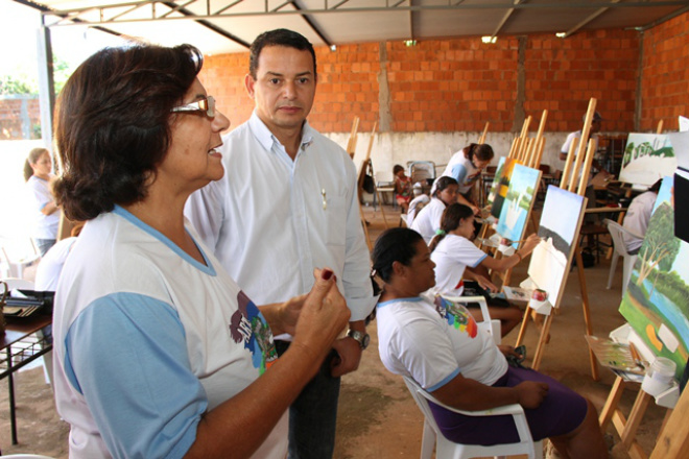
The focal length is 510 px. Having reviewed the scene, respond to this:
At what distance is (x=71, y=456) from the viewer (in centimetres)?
87

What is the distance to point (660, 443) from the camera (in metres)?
1.16

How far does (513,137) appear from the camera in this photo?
10523mm

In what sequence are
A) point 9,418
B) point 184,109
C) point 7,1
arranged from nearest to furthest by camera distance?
1. point 184,109
2. point 9,418
3. point 7,1

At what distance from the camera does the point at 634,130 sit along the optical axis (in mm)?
10195

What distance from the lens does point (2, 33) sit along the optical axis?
9.02 metres

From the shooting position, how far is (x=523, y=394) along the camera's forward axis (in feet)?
5.93

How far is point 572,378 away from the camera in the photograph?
3.18 meters

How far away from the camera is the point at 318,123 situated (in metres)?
11.1

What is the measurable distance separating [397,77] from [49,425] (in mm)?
9410

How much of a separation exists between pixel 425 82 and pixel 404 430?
912cm

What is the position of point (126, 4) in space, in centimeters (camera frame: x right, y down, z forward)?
(-286, -295, 670)

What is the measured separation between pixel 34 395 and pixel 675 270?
3412mm

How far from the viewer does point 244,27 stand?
8805 mm

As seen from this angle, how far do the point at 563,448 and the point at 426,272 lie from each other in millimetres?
873

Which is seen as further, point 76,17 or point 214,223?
point 76,17

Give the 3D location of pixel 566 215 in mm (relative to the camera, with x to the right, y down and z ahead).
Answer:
(1314, -83, 3025)

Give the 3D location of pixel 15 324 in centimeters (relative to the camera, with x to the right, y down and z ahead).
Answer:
(-139, 40, 216)

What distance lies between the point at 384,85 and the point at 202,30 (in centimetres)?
390

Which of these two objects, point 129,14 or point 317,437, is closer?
point 317,437

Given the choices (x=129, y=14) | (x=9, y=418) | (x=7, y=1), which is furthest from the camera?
(x=129, y=14)

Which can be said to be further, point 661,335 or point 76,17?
point 76,17

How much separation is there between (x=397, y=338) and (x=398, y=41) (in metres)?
9.86
